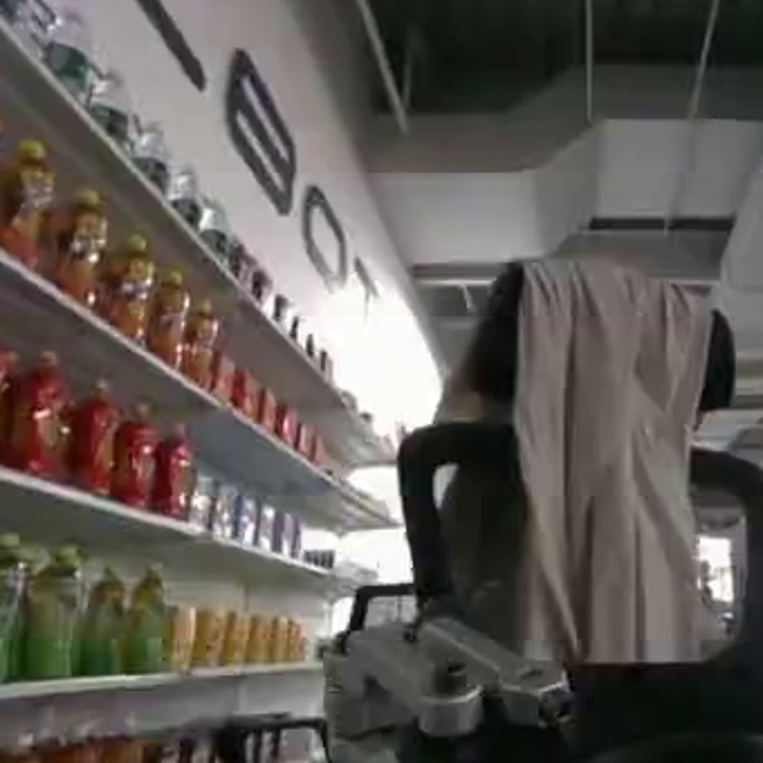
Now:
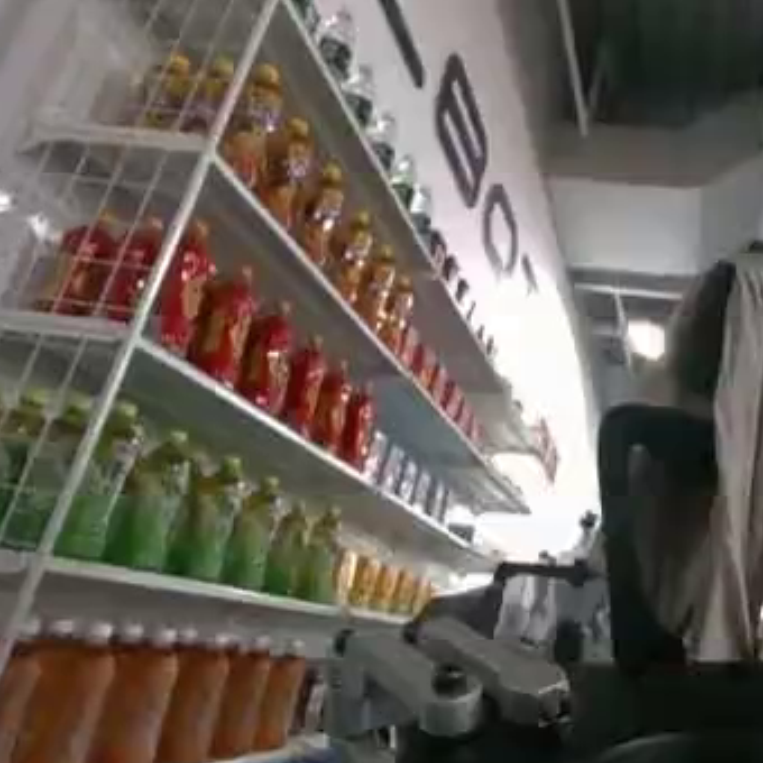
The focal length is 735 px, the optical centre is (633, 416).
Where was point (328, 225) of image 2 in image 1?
[93, 257]
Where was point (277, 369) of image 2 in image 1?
[50, 429]
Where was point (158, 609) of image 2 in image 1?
out of view
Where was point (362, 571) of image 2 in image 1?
[205, 625]
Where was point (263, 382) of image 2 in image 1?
[34, 446]
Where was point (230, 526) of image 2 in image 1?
[13, 614]
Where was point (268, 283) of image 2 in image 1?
[21, 333]
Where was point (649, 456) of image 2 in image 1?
[459, 475]
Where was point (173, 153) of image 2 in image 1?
out of view
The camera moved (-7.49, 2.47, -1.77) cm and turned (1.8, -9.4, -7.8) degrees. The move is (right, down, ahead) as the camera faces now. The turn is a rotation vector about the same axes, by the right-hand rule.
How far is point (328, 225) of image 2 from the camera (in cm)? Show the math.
Match in image 1: (93, 257)
Lens distortion: too large to triangulate
Depth by eye ≈ 124.8 cm
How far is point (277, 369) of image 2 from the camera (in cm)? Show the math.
Match in image 1: (50, 429)
Lens distortion: too large to triangulate
Depth by eye ≈ 115.1 cm
